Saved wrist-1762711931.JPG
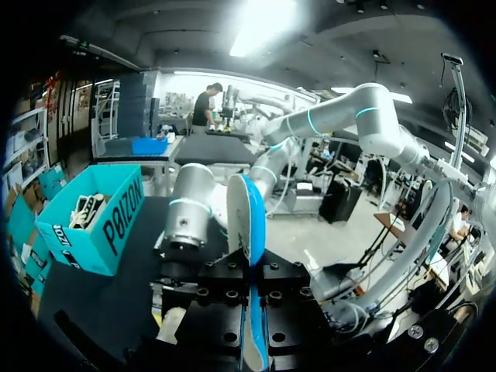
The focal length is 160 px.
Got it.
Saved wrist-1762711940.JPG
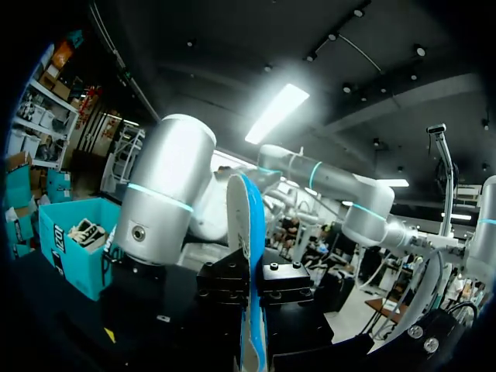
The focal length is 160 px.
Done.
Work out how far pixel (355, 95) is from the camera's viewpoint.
Roughly 1.63 meters.
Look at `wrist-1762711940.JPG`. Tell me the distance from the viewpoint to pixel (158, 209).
Roughly 0.15 meters.
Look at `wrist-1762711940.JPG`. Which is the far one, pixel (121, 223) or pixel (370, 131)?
Pixel (370, 131).
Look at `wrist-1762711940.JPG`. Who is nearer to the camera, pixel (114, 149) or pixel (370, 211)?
Pixel (370, 211).
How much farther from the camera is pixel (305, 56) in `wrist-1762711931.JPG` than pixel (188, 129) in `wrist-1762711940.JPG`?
2.29 meters.
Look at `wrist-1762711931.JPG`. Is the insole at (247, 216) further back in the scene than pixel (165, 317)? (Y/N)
N.
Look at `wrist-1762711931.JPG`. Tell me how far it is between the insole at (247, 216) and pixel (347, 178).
Roughly 2.30 meters.
